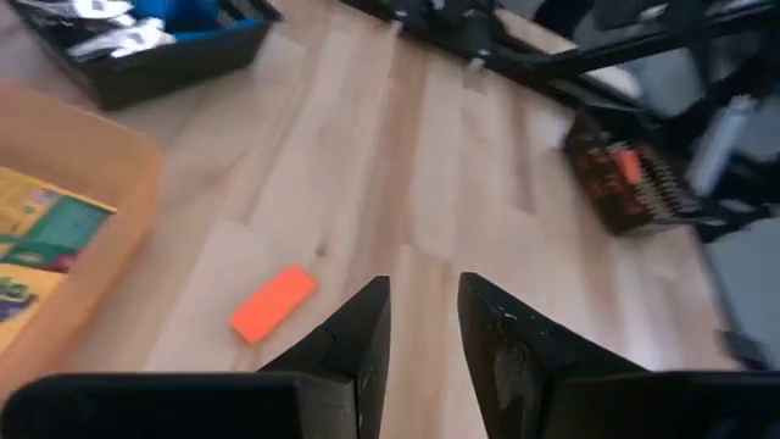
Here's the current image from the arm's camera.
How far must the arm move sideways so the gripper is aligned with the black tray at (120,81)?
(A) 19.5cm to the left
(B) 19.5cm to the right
A
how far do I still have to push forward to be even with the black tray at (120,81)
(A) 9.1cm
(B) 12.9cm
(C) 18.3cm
C
